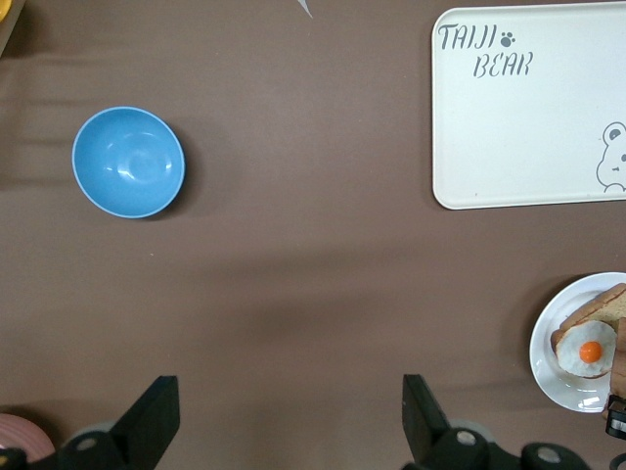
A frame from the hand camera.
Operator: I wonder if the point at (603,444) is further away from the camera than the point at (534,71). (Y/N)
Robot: Y
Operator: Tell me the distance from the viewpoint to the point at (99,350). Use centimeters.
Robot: 54.6 cm
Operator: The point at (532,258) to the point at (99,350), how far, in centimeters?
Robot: 65.0 cm
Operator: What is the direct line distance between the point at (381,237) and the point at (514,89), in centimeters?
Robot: 27.3 cm
